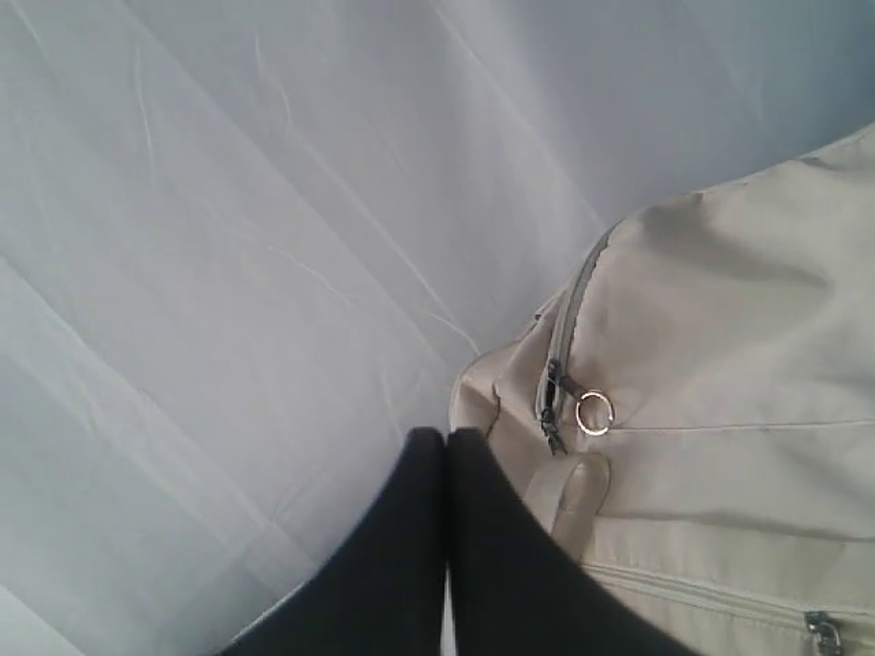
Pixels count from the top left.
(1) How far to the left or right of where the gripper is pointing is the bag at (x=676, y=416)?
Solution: 154 millimeters to the right
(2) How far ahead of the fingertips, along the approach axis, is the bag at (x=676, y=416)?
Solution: 283 millimeters
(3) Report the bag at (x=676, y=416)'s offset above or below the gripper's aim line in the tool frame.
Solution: 154 millimeters down
